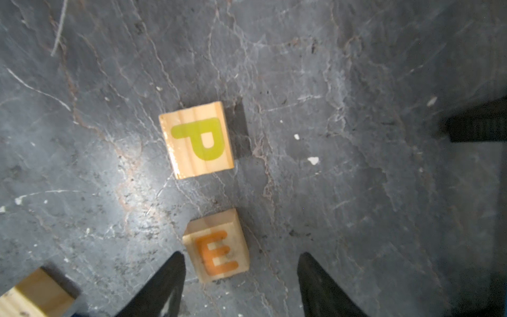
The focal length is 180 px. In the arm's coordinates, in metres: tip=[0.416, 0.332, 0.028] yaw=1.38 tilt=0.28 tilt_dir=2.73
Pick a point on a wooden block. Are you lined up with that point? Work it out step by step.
Wooden block: pixel (214, 238)
Spot straight below the gripper: (245, 257)
Gap right in the image ≈ -0.017 m
Gap up in the image ≈ 0.012 m
Image right, in the arm's axes = (cos(yaw), sin(yaw)) = (cos(1.38), sin(1.38)) = (0.190, 0.982)
Image up, in the arm's axes = (-sin(yaw), cos(yaw)) = (-0.982, 0.190)
Move = gap right · image right + gap up · image up = -0.017 · (0.190, 0.982) + 0.012 · (-0.982, 0.190) = (-0.015, -0.014) m
New position = tip + move = (0.416, 0.332) + (-0.015, -0.014) = (0.401, 0.318) m
Length of the move = √((-0.015)² + (-0.014)²) = 0.021 m
Lined up (within 0.02 m)? 0.021 ≥ 0.02, so no
